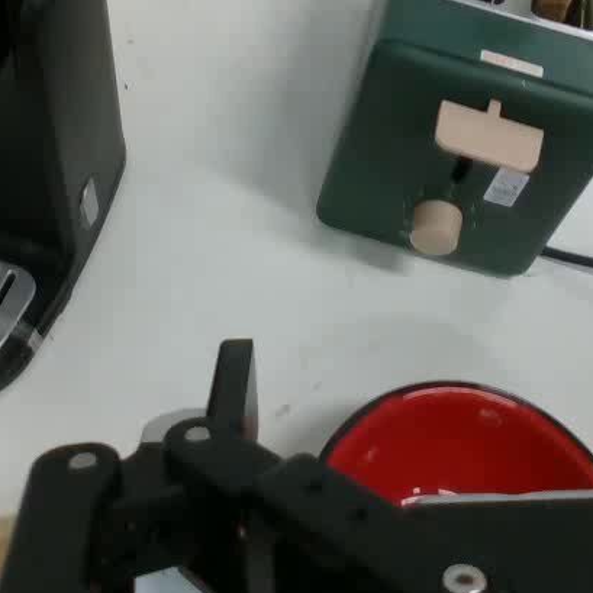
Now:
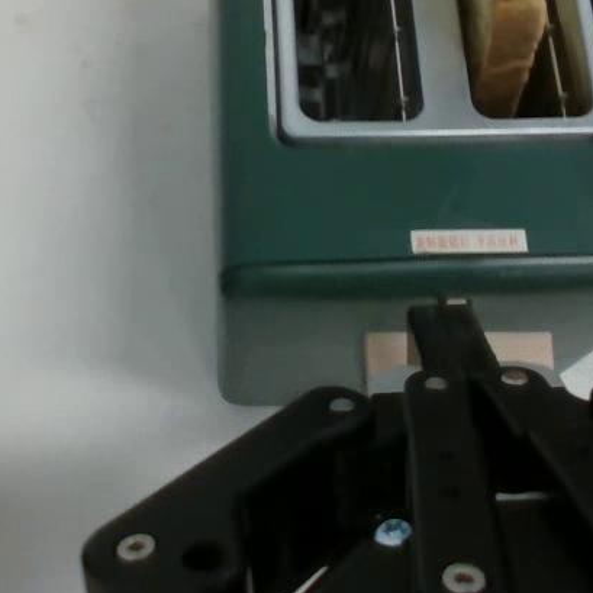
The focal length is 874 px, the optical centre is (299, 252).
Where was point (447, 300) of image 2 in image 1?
[491, 96]
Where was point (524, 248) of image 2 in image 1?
[540, 76]
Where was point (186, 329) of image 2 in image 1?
[302, 174]
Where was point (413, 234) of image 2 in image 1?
[483, 50]
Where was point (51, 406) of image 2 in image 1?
[206, 189]
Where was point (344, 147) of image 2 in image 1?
[456, 5]
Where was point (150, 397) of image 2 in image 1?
[268, 204]
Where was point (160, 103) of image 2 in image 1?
[320, 48]
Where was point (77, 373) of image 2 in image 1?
[227, 176]
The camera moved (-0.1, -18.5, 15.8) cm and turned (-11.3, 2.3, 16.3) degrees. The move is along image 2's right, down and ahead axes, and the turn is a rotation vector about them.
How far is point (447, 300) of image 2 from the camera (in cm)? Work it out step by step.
Match in image 1: (491, 96)
Lens distortion: small
Corrected for the turn = (491, 96) rotated by (11.3, -2.3, -16.3) degrees = (386, -133)
Parallax in y = -133 − 300 = -433 px
Pixels from centre = -133 − 252 = -385 px
Depth = (focal length × move down − pixels from centre × move ahead) ÷ parallax = (874 × (-18.5) − (-385) × 15.8) ÷ (-433) = (-16169 − (-6083)) ÷ (-433) = -10086 ÷ (-433) = 23.3 cm
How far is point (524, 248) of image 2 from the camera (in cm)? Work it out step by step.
Match in image 1: (540, 76)
Lens distortion: small
Corrected for the turn = (540, 76) rotated by (11.3, -2.3, -16.3) degrees = (431, -170)
Parallax in y = -170 − 248 = -418 px
Pixels from centre = -170 − 252 = -422 px
Depth = (focal length × move down − pixels from centre × move ahead) ÷ parallax = (874 × (-18.5) − (-422) × 15.8) ÷ (-418) = (-16169 − (-6667.6)) ÷ (-418) = -9501.4 ÷ (-418) = 22.7 cm
